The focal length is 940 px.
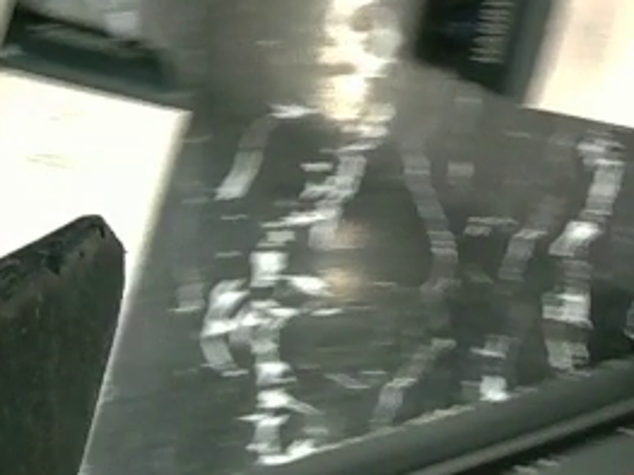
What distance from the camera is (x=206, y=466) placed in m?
0.38

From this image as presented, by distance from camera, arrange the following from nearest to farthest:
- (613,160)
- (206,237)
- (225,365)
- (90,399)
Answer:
1. (90,399)
2. (206,237)
3. (225,365)
4. (613,160)

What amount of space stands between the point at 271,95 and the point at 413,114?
63 millimetres

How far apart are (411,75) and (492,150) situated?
5.7 centimetres

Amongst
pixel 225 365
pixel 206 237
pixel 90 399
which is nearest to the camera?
pixel 90 399

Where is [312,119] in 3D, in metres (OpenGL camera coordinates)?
(-0.001, 0.044, -0.351)

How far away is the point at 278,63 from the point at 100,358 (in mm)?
209

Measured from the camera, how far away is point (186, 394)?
1.203ft

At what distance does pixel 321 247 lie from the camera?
372 mm

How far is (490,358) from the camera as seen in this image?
437mm

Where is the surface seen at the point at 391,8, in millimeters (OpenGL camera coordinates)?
(28, 87, -349)

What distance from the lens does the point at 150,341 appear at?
0.35 metres

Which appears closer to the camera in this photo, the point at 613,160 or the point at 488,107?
the point at 488,107

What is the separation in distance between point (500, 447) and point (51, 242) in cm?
37.8

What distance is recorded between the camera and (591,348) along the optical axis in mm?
469

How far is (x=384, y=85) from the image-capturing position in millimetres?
360

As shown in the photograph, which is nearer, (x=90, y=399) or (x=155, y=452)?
(x=90, y=399)

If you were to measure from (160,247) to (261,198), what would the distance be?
4.0cm

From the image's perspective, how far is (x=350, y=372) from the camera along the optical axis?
1.315 feet

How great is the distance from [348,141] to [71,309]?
0.783 feet

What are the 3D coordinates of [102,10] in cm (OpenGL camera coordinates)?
(-6.8, 7.3, -30.2)

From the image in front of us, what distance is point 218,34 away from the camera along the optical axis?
32.2cm
